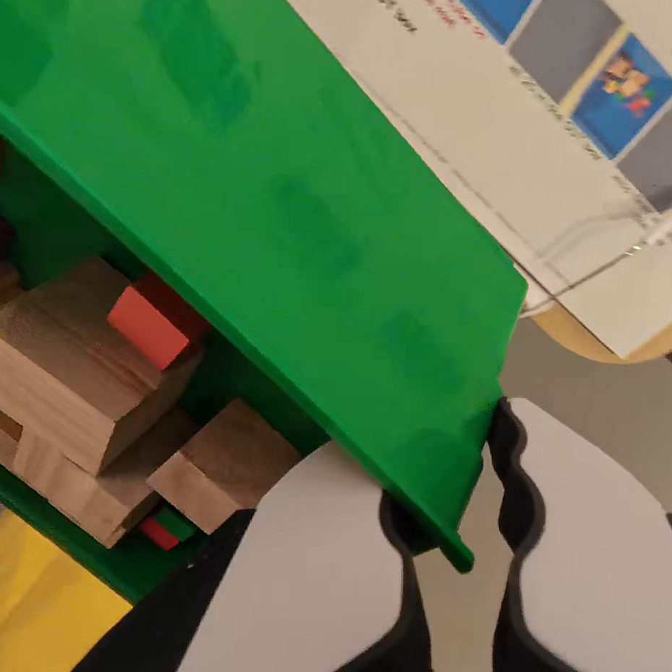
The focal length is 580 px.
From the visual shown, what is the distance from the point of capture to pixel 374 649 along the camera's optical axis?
65mm

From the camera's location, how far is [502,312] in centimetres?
15.1

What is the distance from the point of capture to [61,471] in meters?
0.20

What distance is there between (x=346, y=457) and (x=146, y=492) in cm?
12.9

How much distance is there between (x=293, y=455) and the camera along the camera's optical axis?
0.21m

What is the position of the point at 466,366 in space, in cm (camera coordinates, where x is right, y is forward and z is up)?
(2.9, 12.8, -0.7)

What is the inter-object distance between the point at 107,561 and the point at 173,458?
77 millimetres

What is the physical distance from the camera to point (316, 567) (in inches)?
3.14

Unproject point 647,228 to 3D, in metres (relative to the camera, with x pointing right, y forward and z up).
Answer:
(0.142, 0.257, 0.049)

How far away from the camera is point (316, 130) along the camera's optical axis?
5.34 inches

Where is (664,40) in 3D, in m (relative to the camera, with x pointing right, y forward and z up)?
(0.125, 0.225, 0.110)

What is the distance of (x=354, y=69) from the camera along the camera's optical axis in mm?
302

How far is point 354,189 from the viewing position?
133 millimetres

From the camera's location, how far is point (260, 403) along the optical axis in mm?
221
